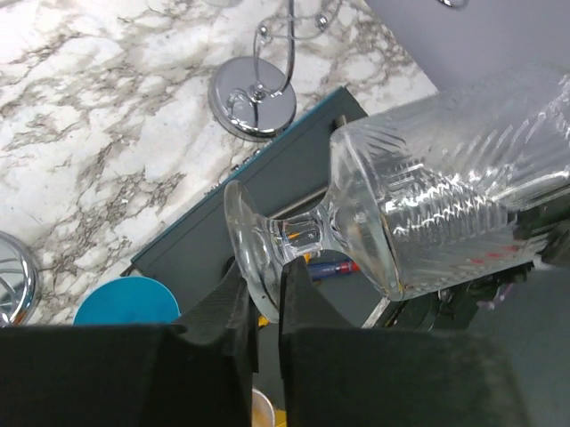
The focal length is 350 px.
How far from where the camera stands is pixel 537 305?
70.9 cm

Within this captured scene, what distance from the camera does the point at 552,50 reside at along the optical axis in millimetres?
615

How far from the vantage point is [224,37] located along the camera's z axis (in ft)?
1.933

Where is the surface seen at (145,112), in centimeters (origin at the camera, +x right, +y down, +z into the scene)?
(-20.9, -15.5, 51.0)

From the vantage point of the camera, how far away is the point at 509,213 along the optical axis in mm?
107

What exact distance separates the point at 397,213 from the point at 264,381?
6.5 centimetres

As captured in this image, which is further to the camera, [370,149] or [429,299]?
[429,299]

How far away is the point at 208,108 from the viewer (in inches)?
21.62

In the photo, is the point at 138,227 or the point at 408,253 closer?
the point at 408,253

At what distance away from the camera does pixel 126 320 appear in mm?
322

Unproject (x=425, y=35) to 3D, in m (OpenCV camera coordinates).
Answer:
(0.292, -0.389, 0.734)

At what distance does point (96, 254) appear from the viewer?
0.444 metres

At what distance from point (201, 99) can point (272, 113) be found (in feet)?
0.370

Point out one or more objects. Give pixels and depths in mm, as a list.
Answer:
- bowl (129, 304): 318 mm

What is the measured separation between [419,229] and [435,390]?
3.29 inches

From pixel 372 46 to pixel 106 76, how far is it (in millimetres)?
512

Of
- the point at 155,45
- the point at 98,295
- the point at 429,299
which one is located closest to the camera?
the point at 98,295

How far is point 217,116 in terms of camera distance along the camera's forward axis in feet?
1.793
